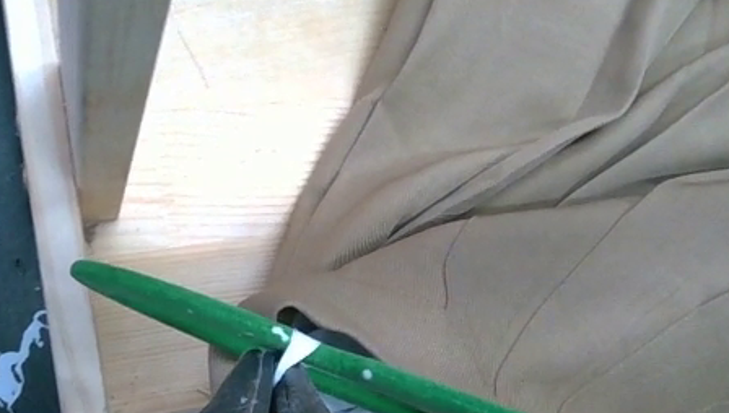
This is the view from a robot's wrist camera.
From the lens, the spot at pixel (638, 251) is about 31.1 centimetres away.
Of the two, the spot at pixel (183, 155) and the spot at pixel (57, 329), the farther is the spot at pixel (183, 155).
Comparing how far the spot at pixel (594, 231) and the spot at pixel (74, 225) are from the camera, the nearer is the spot at pixel (74, 225).
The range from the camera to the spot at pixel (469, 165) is 31.7 centimetres.
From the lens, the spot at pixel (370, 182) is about 31.6 centimetres away.
